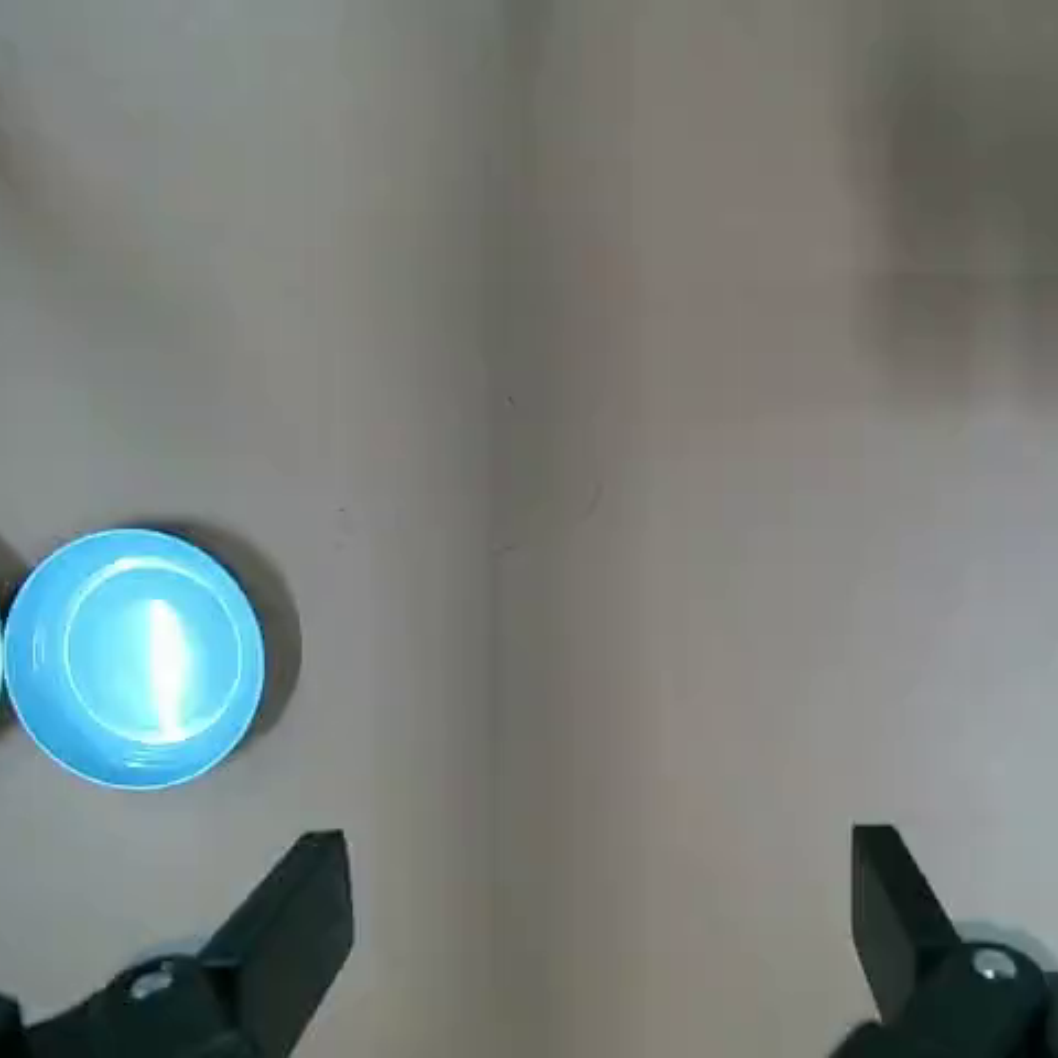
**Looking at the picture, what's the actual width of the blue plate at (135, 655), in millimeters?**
roughly 195 mm

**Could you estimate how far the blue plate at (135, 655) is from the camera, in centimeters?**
That's 65.9 cm.

